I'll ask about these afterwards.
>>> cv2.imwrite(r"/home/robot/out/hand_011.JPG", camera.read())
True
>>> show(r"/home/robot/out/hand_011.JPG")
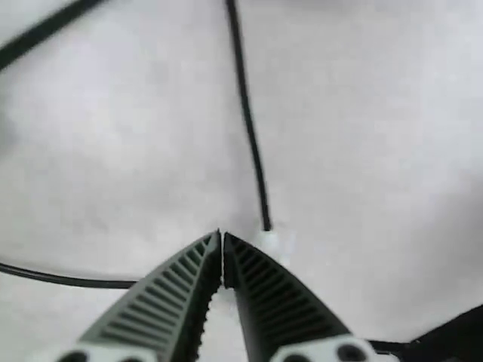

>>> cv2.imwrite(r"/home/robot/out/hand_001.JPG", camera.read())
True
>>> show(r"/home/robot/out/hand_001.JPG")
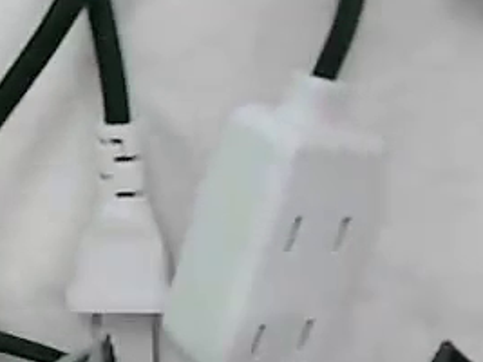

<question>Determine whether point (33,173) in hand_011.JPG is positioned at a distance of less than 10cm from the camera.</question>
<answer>no</answer>
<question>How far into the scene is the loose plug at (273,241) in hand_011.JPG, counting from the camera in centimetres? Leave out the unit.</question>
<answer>17.1</answer>
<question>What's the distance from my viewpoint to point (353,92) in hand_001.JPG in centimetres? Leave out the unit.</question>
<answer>15.3</answer>
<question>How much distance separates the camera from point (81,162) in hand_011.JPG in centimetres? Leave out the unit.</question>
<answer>12.7</answer>
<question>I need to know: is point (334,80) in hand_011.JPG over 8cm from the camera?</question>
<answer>yes</answer>
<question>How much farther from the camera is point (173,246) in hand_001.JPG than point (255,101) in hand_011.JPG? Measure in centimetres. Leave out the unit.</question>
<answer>4.7</answer>
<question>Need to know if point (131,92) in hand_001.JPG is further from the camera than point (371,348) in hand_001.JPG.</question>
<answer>no</answer>
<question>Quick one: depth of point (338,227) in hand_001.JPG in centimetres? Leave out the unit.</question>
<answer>15.3</answer>
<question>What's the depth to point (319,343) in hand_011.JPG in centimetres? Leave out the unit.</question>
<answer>7.9</answer>
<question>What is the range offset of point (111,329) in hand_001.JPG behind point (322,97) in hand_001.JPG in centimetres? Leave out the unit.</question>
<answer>2.2</answer>
